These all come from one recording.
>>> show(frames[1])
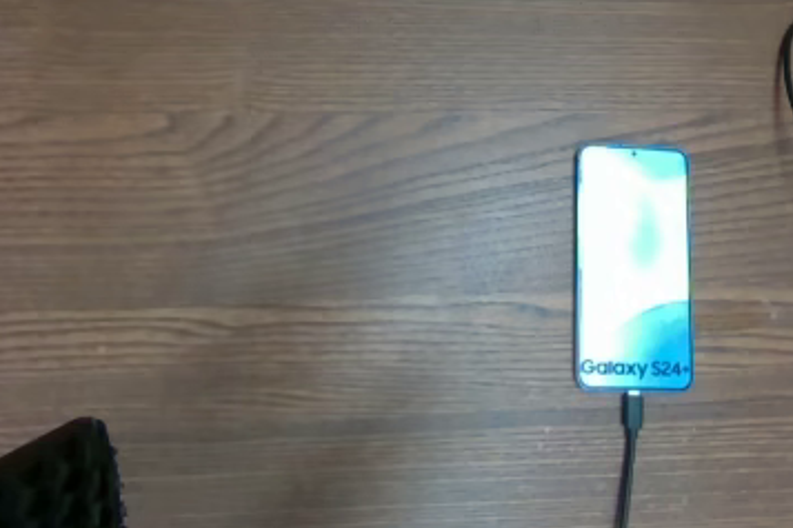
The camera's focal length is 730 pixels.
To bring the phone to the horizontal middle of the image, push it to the left.
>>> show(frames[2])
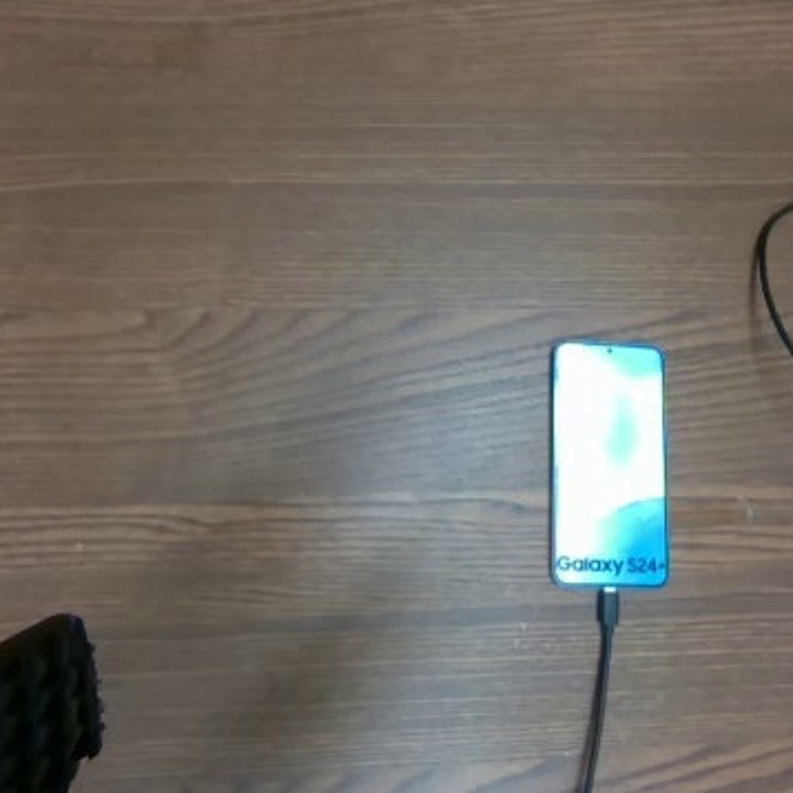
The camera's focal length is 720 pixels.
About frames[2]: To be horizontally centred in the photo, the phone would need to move left.
